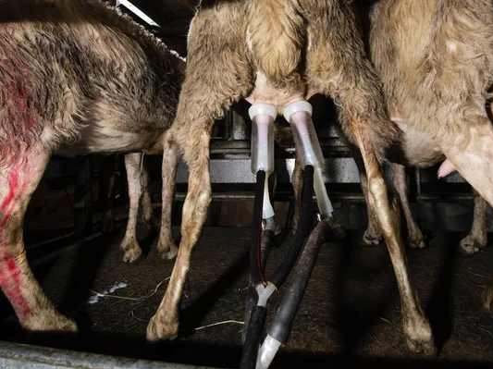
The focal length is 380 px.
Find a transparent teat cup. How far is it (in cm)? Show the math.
Location: (262, 138)
Opposite edges: (262, 104), (262, 169)
Apparent span = 169 - 104 = 65 px
Actual span ≈ 14.1 cm
Distance from the camera = focal length · actual span / apparent span = 380 · 14.1 / 65 = 82.4 cm
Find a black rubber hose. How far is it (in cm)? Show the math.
Location: (300, 228)
Opposite edges: (278, 288), (314, 167)
Apparent span = √((314 - 278)² + (288 - 167)²) = 126 px
Actual span ≈ 21.9 cm
Distance from the camera = focal length · actual span / apparent span = 380 · 21.9 / 126 = 66.0 cm
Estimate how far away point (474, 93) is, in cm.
74.7
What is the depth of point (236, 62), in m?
0.818
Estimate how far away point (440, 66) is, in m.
0.762
